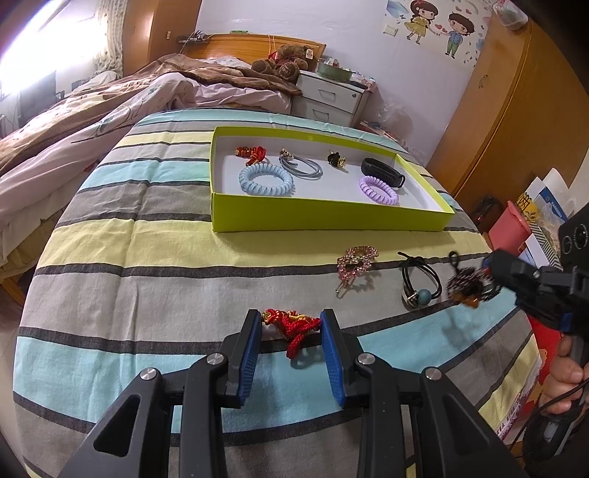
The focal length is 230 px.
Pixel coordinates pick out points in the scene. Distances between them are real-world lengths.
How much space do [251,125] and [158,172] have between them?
0.655ft

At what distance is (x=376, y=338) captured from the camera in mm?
138

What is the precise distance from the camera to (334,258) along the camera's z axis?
0.578ft

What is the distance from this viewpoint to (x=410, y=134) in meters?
1.347

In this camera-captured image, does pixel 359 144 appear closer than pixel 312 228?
No

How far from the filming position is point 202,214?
17.1 cm

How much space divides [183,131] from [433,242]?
37.6 centimetres

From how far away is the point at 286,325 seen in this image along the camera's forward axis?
0.118m

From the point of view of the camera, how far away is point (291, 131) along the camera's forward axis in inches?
10.15

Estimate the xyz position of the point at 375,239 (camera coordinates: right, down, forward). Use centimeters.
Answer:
(7.9, -1.7, 20.4)

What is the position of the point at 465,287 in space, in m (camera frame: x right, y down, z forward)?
(0.121, 0.021, 0.123)

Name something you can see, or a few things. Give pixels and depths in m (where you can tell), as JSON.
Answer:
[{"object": "white nightstand", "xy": [331, 97], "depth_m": 1.043}, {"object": "black band", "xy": [383, 171]}, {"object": "wooden wardrobe", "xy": [508, 110]}, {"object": "dark beaded ornament", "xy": [466, 286], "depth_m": 0.123}, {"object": "teal bead", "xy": [424, 297], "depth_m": 0.158}, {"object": "pink bin", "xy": [510, 228]}]

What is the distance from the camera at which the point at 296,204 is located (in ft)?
0.523

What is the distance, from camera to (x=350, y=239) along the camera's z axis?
0.195 metres

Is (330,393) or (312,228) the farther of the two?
(312,228)

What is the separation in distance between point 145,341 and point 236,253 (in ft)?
0.281

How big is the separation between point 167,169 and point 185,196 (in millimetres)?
59

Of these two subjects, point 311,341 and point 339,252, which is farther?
point 339,252
